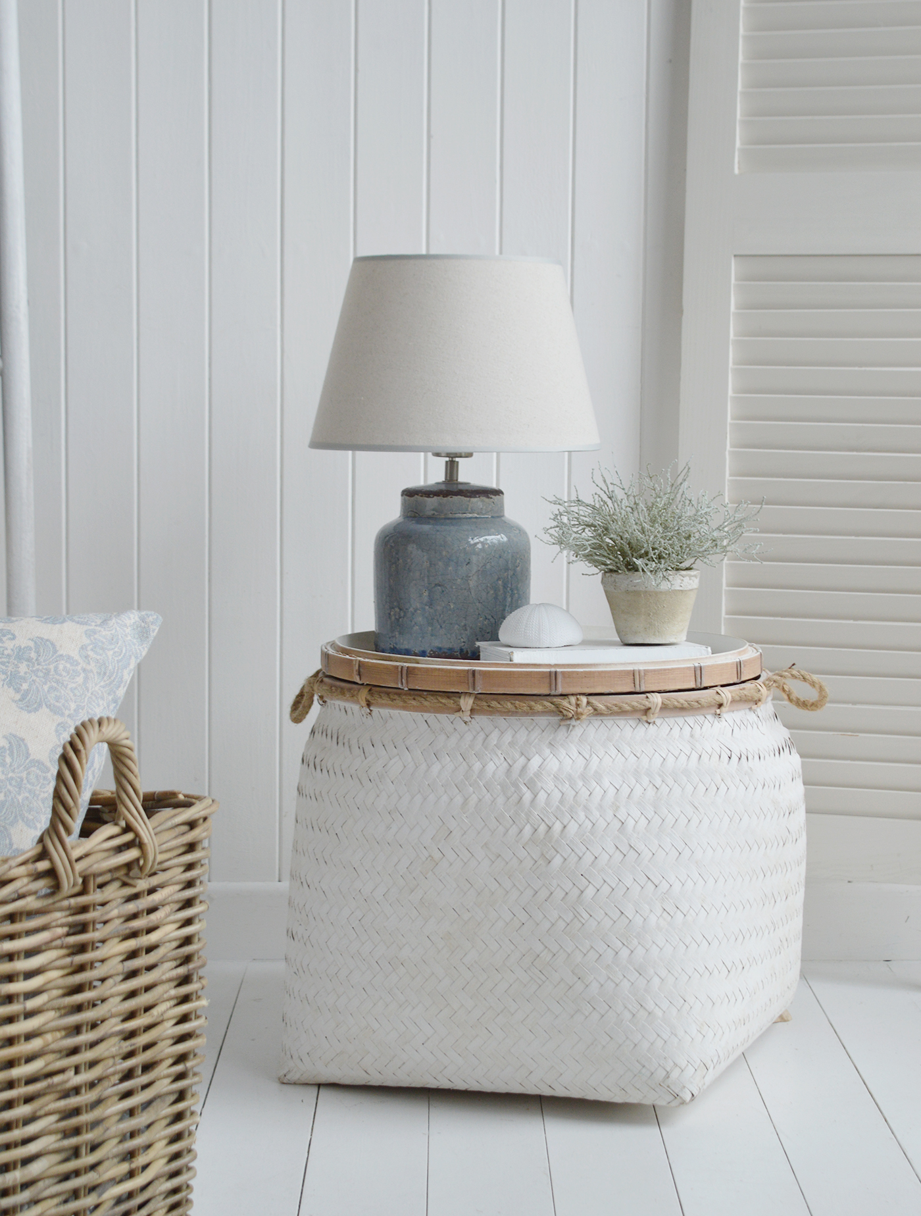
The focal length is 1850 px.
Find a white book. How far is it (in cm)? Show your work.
Pixel: (593, 653)
Edges: (481, 653), (710, 651)
Size in the image = √((710 − 481)² + (653 − 651)²) = 229 px
True size ≈ 23.1 cm
Distance = focal length × true size ÷ size in the image = 1850 × 23.1 ÷ 229 = 186.6 cm
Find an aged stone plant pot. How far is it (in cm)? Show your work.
Pixel: (651, 606)
Edges: (610, 608), (693, 603)
Size in the image = √((693 − 610)² + (608 − 603)²) = 83 px
True size ≈ 8.7 cm
Distance = focal length × true size ÷ size in the image = 1850 × 8.7 ÷ 83 = 193.9 cm
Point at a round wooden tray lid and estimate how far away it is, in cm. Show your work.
Pixel: (543, 675)
Edges: (321, 664), (758, 672)
Size in the image = √((758 − 321)² + (672 − 664)²) = 437 px
True size ≈ 43.3 cm
Distance = focal length × true size ÷ size in the image = 1850 × 43.3 ÷ 437 = 183.3 cm
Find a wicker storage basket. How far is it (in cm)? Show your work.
Pixel: (541, 893)
Edges: (289, 914), (803, 871)
Size in the image = √((803 − 289)² + (914 − 871)²) = 516 px
True size ≈ 51.1 cm
Distance = focal length × true size ÷ size in the image = 1850 × 51.1 ÷ 516 = 183.2 cm
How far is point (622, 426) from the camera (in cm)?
228.0
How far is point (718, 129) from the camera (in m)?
2.198
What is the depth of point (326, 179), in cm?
224.4
